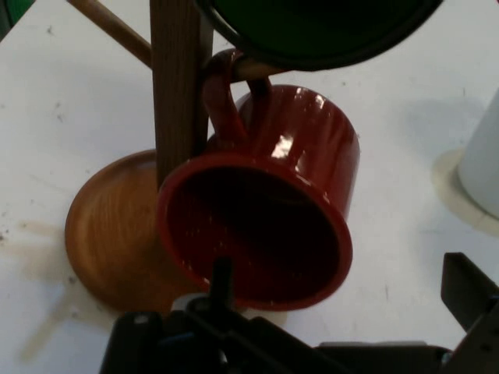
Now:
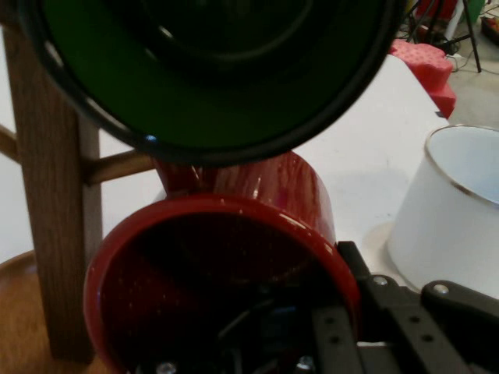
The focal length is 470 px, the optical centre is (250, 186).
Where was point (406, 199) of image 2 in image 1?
[480, 125]
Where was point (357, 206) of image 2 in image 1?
[431, 132]
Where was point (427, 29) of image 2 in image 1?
out of view
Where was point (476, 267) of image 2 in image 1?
out of view
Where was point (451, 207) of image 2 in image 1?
out of view
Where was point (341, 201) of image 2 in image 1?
[416, 126]
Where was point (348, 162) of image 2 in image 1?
[427, 90]
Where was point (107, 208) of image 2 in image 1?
hidden
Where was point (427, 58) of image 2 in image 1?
out of view
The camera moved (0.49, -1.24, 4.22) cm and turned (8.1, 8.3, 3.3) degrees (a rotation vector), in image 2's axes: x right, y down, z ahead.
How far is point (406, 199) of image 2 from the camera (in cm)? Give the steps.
Match in image 1: (480, 125)
Lens distortion: small
With the camera's turn undone = (480, 125) rotated by (-8.1, -8.3, -3.3) degrees = (397, 183)
Disparity in y = 183 − 199 = -16 px
Pixels from centre = 183 − 186 = -3 px
Depth = (focal length × move down − pixels from centre × move ahead) / disparity = (470 × (-1.24) − (-3) × 4.22) / (-16) = (-582.8 − (-12.66)) / (-16) = -570.14 / (-16) = 35.6 cm
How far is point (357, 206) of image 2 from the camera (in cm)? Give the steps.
Match in image 1: (431, 132)
Lens distortion: small
With the camera's turn undone = (431, 132) rotated by (-8.1, -8.3, -3.3) degrees = (354, 192)
Disparity in y = 192 − 206 = -14 px
Pixels from centre = 192 − 186 = 6 px
Depth = (focal length × move down − pixels from centre × move ahead) / disparity = (470 × (-1.24) − 6 × 4.22) / (-14) = (-582.8 − 25.32) / (-14) = -608.12 / (-14) = 43.4 cm
